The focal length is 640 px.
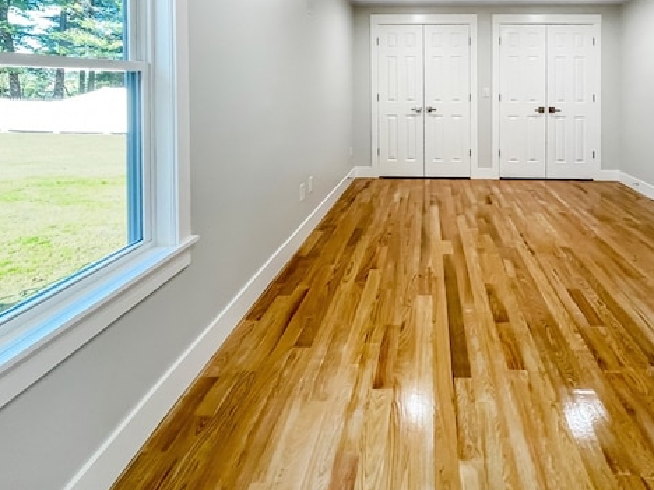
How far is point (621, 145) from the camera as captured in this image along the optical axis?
8.04 metres

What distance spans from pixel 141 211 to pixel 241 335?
98 centimetres

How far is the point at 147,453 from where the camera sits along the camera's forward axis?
6.82ft

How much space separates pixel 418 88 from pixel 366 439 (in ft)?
22.7

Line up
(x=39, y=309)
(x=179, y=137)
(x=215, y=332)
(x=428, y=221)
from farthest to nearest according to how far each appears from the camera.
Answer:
(x=428, y=221)
(x=215, y=332)
(x=179, y=137)
(x=39, y=309)

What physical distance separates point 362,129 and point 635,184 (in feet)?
11.5

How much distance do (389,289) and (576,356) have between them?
1.28 metres

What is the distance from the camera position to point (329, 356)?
2830 mm

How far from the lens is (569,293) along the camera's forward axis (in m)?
3.62

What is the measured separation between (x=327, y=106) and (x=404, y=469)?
489 cm

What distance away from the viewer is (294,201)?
477 cm

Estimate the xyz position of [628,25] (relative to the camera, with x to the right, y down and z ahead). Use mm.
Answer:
(3671, -2675, 7577)

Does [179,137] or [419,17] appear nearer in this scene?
[179,137]

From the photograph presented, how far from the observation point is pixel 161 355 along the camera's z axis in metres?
2.30

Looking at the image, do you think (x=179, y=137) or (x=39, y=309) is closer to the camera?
(x=39, y=309)

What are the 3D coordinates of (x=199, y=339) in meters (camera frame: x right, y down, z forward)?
(-0.53, 0.40, 2.70)

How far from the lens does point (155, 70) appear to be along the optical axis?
235 centimetres

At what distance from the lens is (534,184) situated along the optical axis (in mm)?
7929

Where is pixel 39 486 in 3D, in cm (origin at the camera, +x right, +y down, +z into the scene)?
(-68, 57, 155)

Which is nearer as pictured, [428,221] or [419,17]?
[428,221]

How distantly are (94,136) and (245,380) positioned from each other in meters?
1.14

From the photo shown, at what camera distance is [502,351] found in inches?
112

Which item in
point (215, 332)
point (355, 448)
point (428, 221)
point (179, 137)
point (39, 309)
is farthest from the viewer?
point (428, 221)
